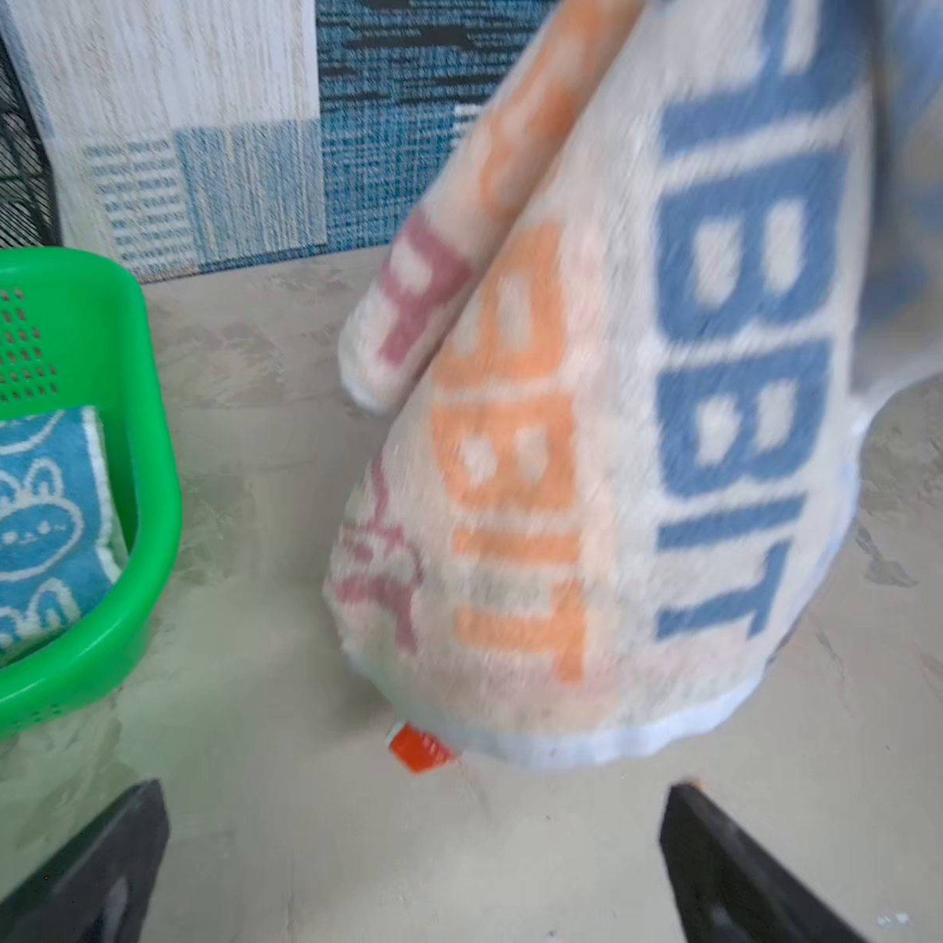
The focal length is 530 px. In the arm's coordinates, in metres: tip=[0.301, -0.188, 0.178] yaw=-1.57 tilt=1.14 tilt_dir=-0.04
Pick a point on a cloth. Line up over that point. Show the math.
Cloth: pixel (750, 204)
Going straight down, the gripper lands at: (380, 847)
Gap right in the image: about 0.067 m
Gap up in the image: about 0.086 m
Image right, in the arm's axes = (cos(yaw), sin(yaw)) = (cos(-1.57), sin(-1.57)) = (0.001, -1.000)
Image up, in the arm's axes = (-sin(yaw), cos(yaw)) = (1.000, 0.001)
Move = gap right * image right + gap up * image up = 0.067 * (0.001, -1.000) + 0.086 * (1.000, 0.001) = (0.086, -0.067) m
Target = tip + move = (0.301, -0.188) + (0.086, -0.067) = (0.387, -0.255) m
Distance to move = sqrt(0.086^2 + (-0.067)^2) = 0.109 m
Lined up before the move (within 0.02 m)? 0.109 >= 0.02, so no
